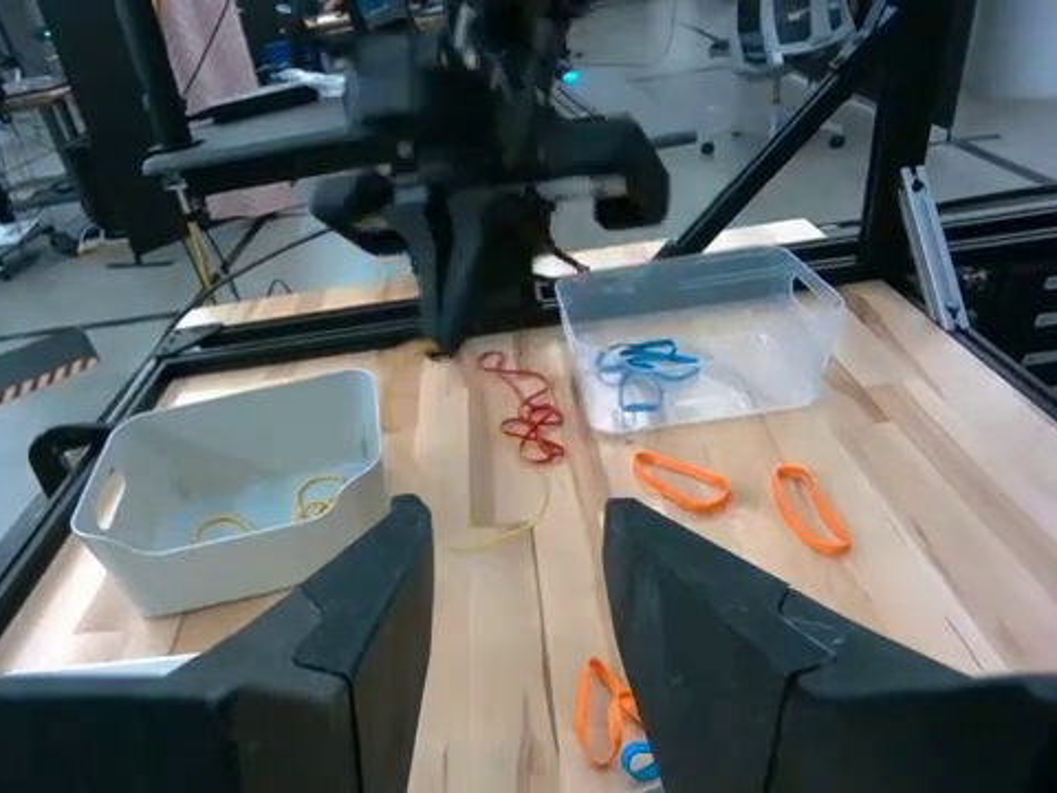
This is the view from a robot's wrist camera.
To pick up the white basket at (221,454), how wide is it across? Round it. About 19 centimeters.
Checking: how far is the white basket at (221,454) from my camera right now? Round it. Approximately 55 centimeters.
